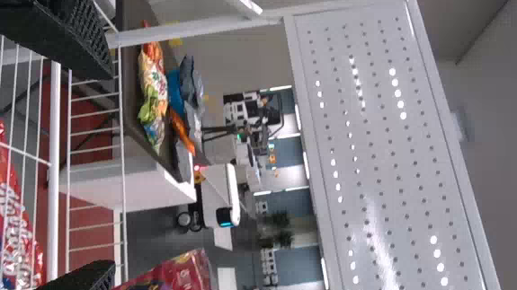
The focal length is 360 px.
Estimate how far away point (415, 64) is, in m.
0.468
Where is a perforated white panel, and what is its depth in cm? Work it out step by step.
Location: (387, 197)
Endpoints: (316, 216), (471, 187)
Size in the image = sqrt((471 - 316)^2 + (216 - 187)^2) = 158 px
Actual size: about 19.0 cm
Depth = focal length * actual size / size in the image = 360 * 19.0 / 158 = 43.3 cm
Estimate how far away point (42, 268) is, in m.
0.452
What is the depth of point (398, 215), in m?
0.420
